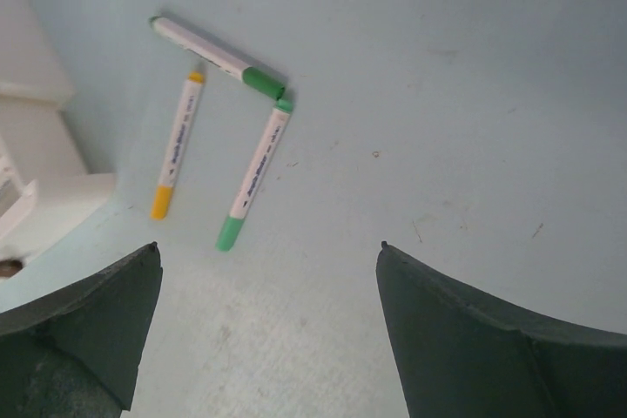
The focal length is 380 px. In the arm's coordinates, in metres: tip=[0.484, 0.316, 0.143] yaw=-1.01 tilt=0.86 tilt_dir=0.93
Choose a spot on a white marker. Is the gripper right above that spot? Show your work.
White marker: pixel (193, 84)
Spot straight below the gripper: (338, 215)
Offset right in the picture ≈ -0.109 m
Offset up in the picture ≈ 0.096 m
Picture right, in the arm's axes = (cos(yaw), sin(yaw)) = (cos(-1.01), sin(-1.01)) = (0.532, -0.847)
Picture up, in the arm's axes = (-sin(yaw), cos(yaw)) = (0.847, 0.532)
Move = offset right * picture right + offset up * picture up = -0.109 * (0.532, -0.847) + 0.096 * (0.847, 0.532) = (0.023, 0.143) m
New position = tip + move = (0.484, 0.316) + (0.023, 0.143) = (0.507, 0.459) m
Distance to move = sqrt(0.023^2 + 0.143^2) = 0.145 m
Lined up (within 0.02 m)? 0.145 >= 0.02, so no
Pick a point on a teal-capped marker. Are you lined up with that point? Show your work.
Teal-capped marker: pixel (283, 108)
Spot straight below the gripper: (338, 215)
Offset right in the picture ≈ -0.037 m
Offset up in the picture ≈ 0.074 m
Picture right, in the arm's axes = (cos(yaw), sin(yaw)) = (cos(-1.01), sin(-1.01)) = (0.532, -0.847)
Picture up, in the arm's axes = (-sin(yaw), cos(yaw)) = (0.847, 0.532)
Move = offset right * picture right + offset up * picture up = -0.037 * (0.532, -0.847) + 0.074 * (0.847, 0.532) = (0.043, 0.071) m
New position = tip + move = (0.484, 0.316) + (0.043, 0.071) = (0.527, 0.387) m
Distance to move = sqrt(0.043^2 + 0.071^2) = 0.083 m
Lined up (within 0.02 m)? 0.083 >= 0.02, so no
